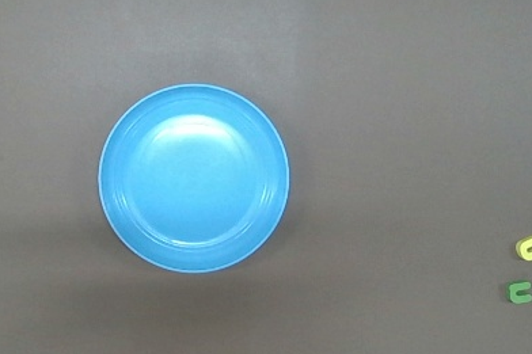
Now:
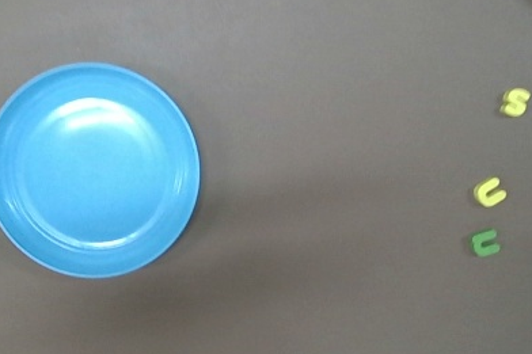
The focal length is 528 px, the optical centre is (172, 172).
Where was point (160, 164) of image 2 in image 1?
[252, 181]
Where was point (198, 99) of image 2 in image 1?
[293, 130]
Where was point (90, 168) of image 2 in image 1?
[189, 175]
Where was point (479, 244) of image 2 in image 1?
[514, 293]
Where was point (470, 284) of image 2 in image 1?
[501, 326]
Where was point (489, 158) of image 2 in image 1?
out of view
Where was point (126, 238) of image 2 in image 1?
[211, 240]
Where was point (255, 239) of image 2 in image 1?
[322, 259]
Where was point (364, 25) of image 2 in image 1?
[445, 88]
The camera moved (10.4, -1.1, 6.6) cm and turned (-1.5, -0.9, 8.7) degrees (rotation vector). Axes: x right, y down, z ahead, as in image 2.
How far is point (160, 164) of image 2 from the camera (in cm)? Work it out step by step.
Same point in image 1: (252, 181)
Lens distortion: small
Corrected for the turn = (252, 181) rotated by (1.5, 0.9, -8.7) degrees = (260, 154)
Parallax in x = 260 − 160 = 100 px
Pixels from centre = 260 − 172 = 88 px
Depth = (focal length × move right − pixels from centre × move ahead) / parallax = (528 × 10.4 − 88 × 6.6) / 100 = (5491.2 − 580.8) / 100 = 4910.4 / 100 = 49.1 cm
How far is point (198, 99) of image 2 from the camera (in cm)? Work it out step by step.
Same point in image 1: (293, 130)
Lens distortion: small
Corrected for the turn = (293, 130) rotated by (1.5, 0.9, -8.7) degrees = (293, 97)
Parallax in x = 293 − 198 = 95 px
Pixels from centre = 293 − 172 = 121 px
Depth = (focal length × move right − pixels from centre × move ahead) / parallax = (528 × 10.4 − 121 × 6.6) / 95 = (5491.2 − 798.6) / 95 = 4692.6 / 95 = 49.4 cm
